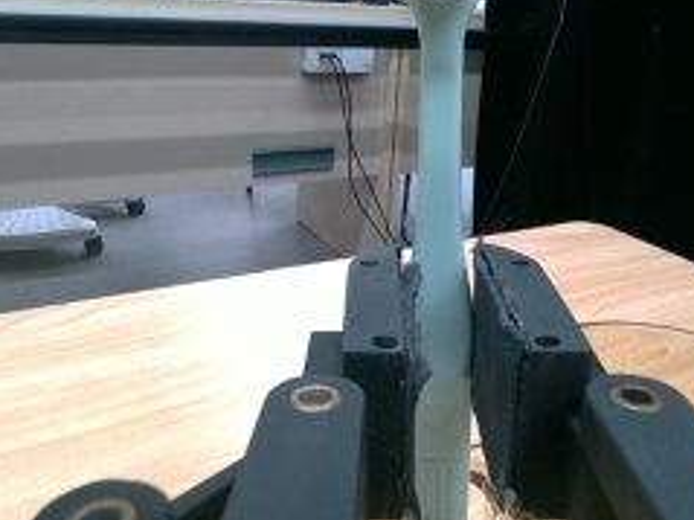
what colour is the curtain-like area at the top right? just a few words black
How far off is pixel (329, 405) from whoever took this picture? About 0.2 feet.
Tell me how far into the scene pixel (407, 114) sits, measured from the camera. That's 5.1 feet.
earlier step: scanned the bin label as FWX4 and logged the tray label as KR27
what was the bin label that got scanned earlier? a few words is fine it was FWX4
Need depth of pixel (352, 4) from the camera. Roughly 4.9 feet from the viewpoint.
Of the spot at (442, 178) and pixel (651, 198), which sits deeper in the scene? I'd go with pixel (651, 198).
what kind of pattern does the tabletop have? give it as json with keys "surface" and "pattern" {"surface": "tabletop", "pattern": "wood grain"}
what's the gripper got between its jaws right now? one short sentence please it's holding a long, smooth plastic handle upright.
